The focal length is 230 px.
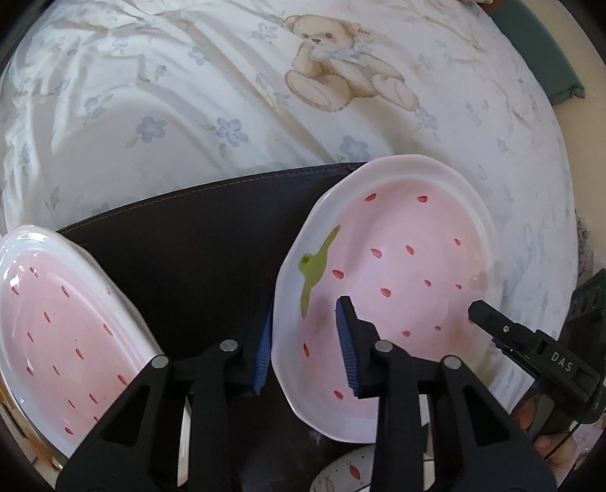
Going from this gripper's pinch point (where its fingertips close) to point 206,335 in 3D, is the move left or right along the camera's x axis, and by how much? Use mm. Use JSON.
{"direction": "left", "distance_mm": 59}

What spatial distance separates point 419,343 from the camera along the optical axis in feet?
0.516

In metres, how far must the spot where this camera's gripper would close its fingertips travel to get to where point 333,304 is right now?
0.017

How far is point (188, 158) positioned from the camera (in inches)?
4.88

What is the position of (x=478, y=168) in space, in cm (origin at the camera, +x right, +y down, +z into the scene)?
(17.2, -7.4, 17.5)

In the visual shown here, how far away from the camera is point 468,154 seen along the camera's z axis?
171 millimetres

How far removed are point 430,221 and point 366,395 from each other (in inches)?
5.29

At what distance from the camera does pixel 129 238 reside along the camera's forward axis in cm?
11.2

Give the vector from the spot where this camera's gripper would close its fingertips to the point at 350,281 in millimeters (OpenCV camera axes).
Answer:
(28, -11, 9)

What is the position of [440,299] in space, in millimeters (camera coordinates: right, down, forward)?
(111, 46, 164)

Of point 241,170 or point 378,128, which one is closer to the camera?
point 241,170

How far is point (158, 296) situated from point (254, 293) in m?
0.060

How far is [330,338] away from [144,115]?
7.61 inches

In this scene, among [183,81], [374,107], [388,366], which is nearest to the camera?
[388,366]

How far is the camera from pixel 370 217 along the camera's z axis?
0.445 feet

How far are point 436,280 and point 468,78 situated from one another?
10.69 inches

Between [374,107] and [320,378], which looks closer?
[320,378]

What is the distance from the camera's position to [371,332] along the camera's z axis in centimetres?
8.9

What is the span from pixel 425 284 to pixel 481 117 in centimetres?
21.6

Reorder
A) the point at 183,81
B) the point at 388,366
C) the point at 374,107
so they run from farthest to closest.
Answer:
the point at 374,107 > the point at 183,81 > the point at 388,366

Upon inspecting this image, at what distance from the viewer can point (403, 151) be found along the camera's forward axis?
0.522ft

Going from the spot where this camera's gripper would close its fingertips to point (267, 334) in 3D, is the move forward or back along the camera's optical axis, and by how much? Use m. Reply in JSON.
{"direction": "back", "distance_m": 0.038}

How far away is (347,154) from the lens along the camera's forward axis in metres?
0.151

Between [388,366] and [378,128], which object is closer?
[388,366]

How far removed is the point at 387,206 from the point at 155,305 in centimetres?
15.5

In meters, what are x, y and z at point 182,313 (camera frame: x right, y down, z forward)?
(-0.073, 0.042, 0.120)

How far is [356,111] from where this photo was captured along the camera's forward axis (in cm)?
15.1
